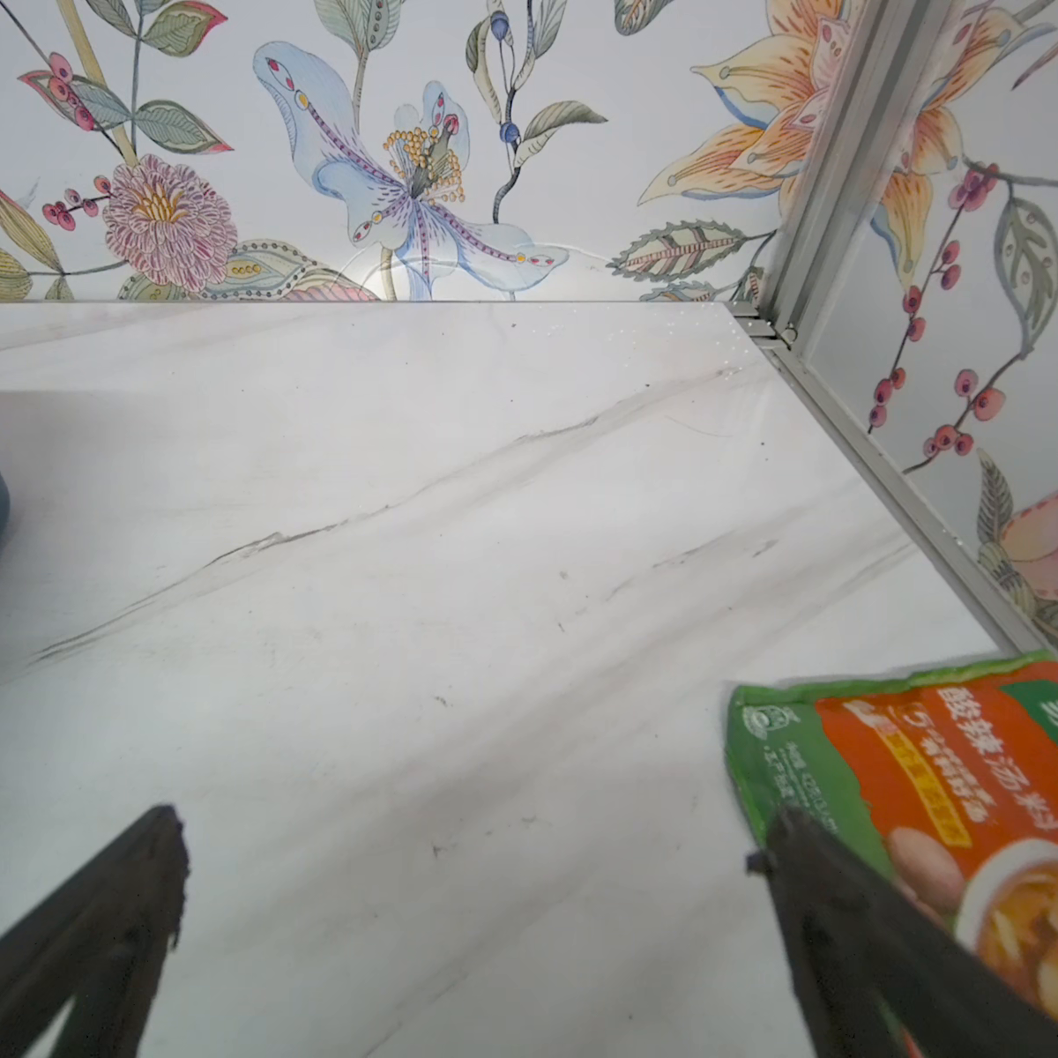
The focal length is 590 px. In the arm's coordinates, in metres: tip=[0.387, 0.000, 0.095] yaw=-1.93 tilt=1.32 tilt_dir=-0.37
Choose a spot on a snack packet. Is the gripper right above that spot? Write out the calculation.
Snack packet: at (977, 780)
Where the gripper would land: (453, 982)
Offset right in the picture ≈ 0.157 m
Offset up in the picture ≈ 0.042 m
Picture right, in the arm's axes = (cos(yaw), sin(yaw)) = (cos(-1.93), sin(-1.93)) = (-0.352, -0.936)
Picture up, in the arm's axes = (-sin(yaw), cos(yaw)) = (0.936, -0.352)
Move = offset right · picture right + offset up · picture up = 0.157 · (-0.352, -0.936) + 0.042 · (0.936, -0.352) = (-0.016, -0.162) m
Goal = tip + move = (0.387, 0.000) + (-0.016, -0.162) = (0.371, -0.162) m
Distance to move = √((-0.016)² + (-0.162)²) = 0.163 m
Lined up (within 0.02 m)? 0.163 ≥ 0.02, so no
